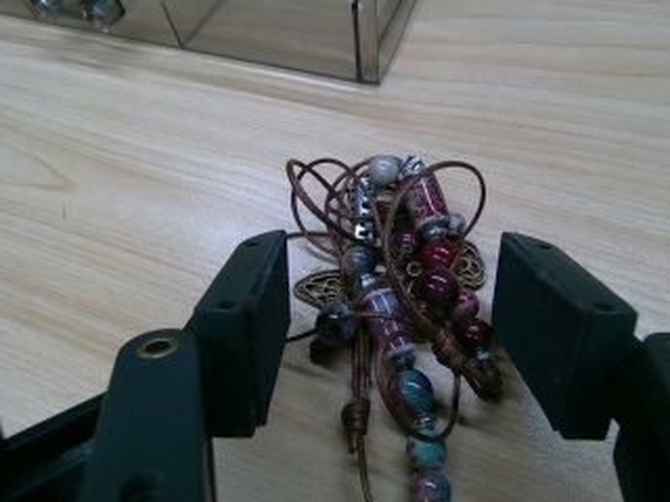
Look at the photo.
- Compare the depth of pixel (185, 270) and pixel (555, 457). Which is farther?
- Pixel (185, 270).
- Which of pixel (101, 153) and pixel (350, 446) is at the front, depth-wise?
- Pixel (350, 446).
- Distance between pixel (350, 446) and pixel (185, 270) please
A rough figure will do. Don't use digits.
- Six centimetres.
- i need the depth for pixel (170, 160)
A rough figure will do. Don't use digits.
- Fifteen centimetres.
